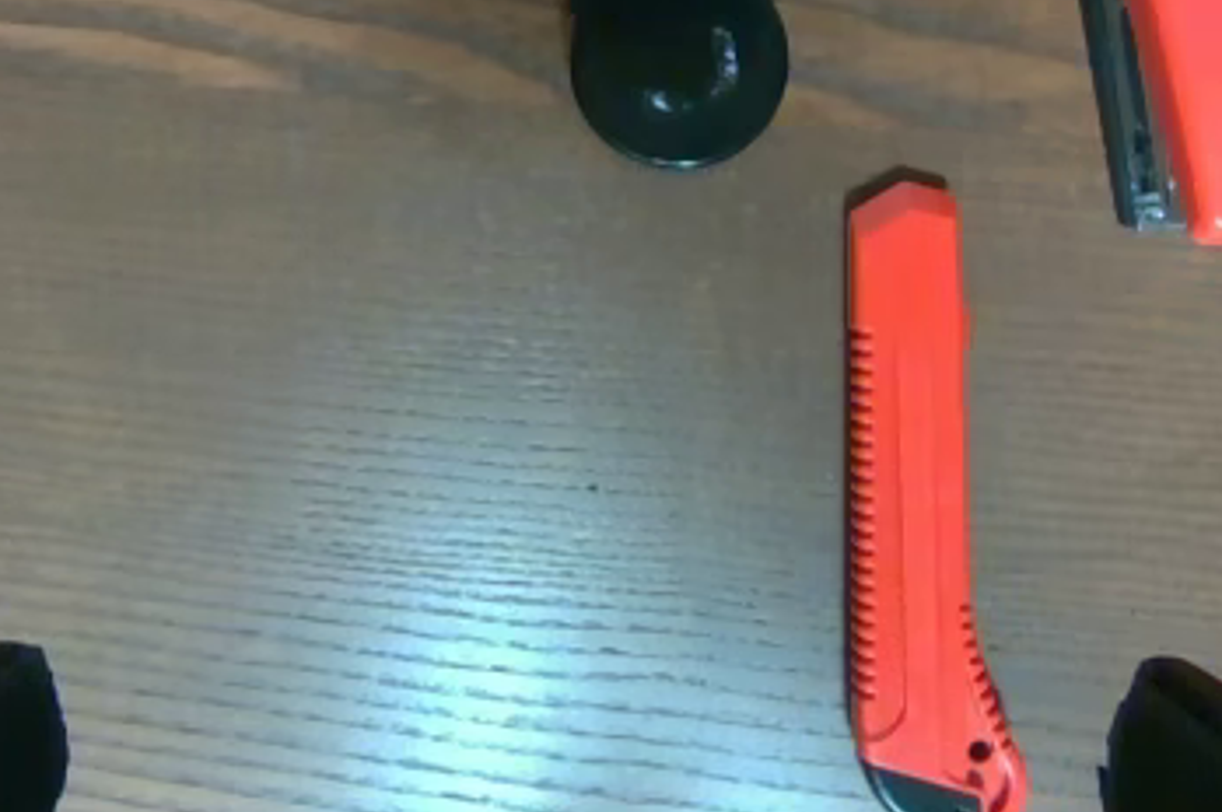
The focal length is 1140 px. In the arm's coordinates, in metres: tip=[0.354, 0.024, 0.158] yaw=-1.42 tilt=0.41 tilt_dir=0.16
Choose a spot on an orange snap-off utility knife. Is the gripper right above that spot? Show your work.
Orange snap-off utility knife: at (940, 750)
Going straight down, the gripper lands at: (576, 418)
Error right in the image ≈ 0.082 m
Error up in the image ≈ -0.072 m
Image right, in the arm's axes = (cos(yaw), sin(yaw)) = (cos(-1.42), sin(-1.42)) = (0.150, -0.989)
Image up, in the arm's axes = (-sin(yaw), cos(yaw)) = (0.989, 0.150)
Move = error right × image right + error up × image up = 0.082 × (0.150, -0.989) + (-0.072) × (0.989, 0.150) = (-0.059, -0.092) m
New position = tip + move = (0.354, 0.024) + (-0.059, -0.092) = (0.295, -0.068) m
Length of the move = √((-0.059)² + (-0.092)²) = 0.109 m
Lined up (within 0.02 m)? 0.109 ≥ 0.02, so no
